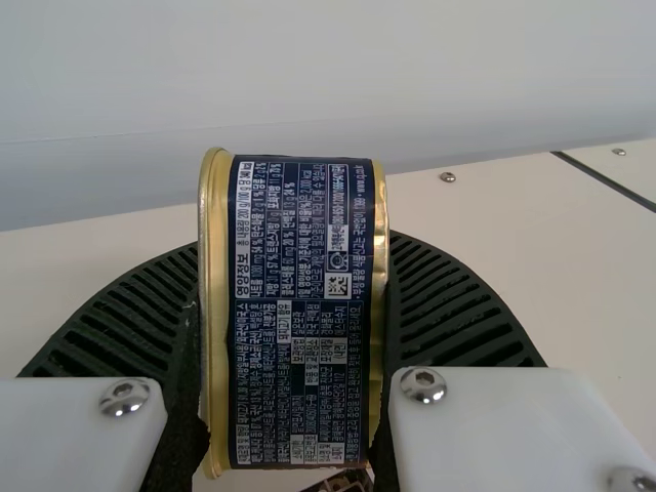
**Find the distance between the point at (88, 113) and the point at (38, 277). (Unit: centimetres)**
~11.7 centimetres

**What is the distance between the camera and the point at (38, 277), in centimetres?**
~21.7 centimetres

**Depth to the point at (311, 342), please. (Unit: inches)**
~4.0 inches

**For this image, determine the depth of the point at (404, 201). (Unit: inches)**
~12.5 inches

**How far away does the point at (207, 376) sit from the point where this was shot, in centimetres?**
~9.9 centimetres

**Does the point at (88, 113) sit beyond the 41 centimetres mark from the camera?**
nope

